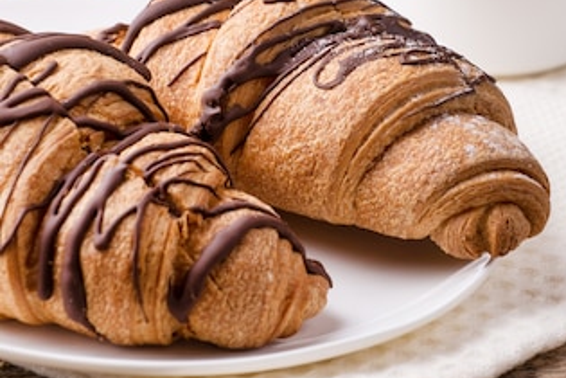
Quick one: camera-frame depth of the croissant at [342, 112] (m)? 0.733 m.
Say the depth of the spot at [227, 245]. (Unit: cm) 69.0 cm.
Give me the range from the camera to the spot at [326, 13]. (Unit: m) 0.766 m.
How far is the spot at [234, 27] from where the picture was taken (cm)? 75.6 cm.
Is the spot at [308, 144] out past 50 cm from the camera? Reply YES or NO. YES.
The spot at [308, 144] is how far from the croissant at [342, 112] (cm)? 1.3 cm.
